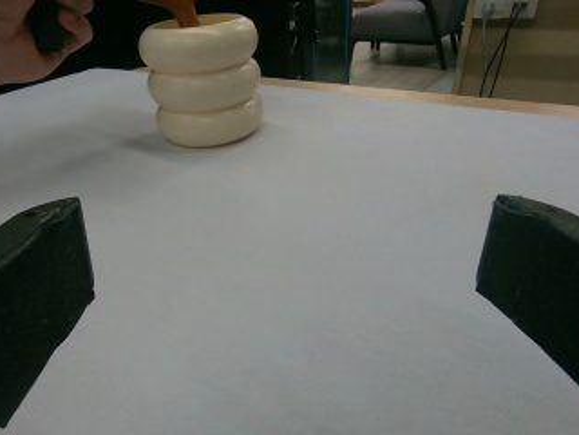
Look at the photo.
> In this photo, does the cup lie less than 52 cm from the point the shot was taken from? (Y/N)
Y.
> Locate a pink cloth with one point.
Not found.
